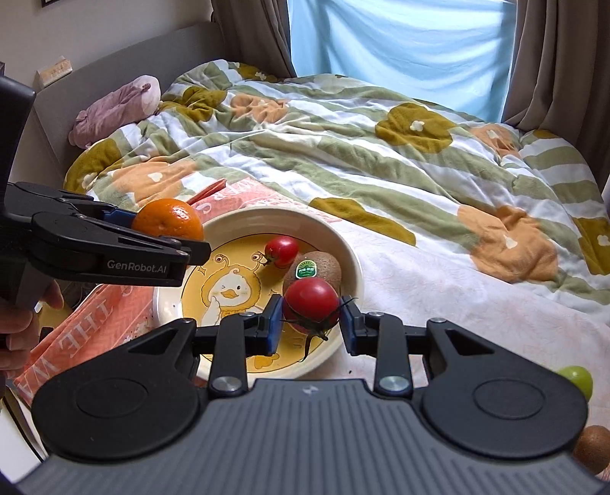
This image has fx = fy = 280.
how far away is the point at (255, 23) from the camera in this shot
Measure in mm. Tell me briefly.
Measured from the camera, the point at (255, 23) is 1169 millimetres away.

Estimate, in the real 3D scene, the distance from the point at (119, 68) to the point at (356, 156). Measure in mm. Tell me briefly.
The estimated distance from the point at (356, 156) to the point at (119, 68) is 1067 millimetres.

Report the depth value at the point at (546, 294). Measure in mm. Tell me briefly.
Measured from the camera, the point at (546, 294) is 436 millimetres away.

